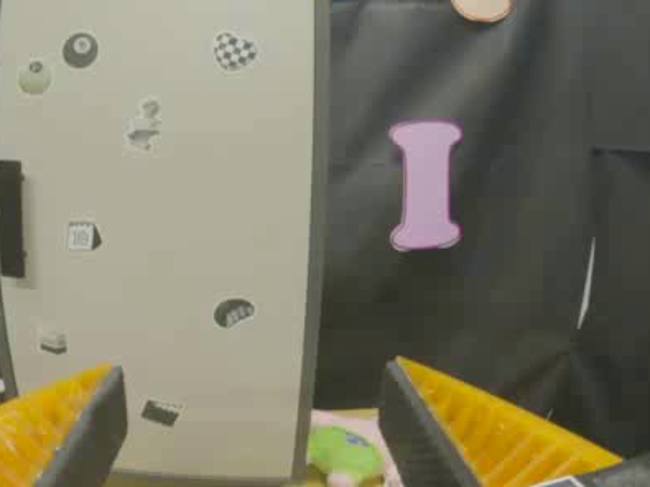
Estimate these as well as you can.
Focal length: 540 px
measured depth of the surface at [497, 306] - 131.6 centimetres
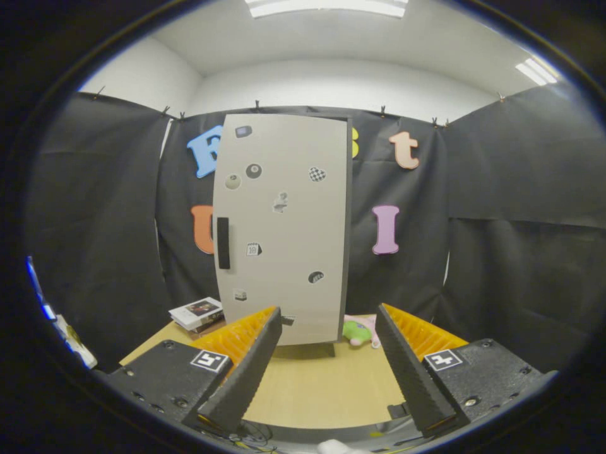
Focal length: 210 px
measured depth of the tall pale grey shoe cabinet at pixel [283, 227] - 55.2 centimetres
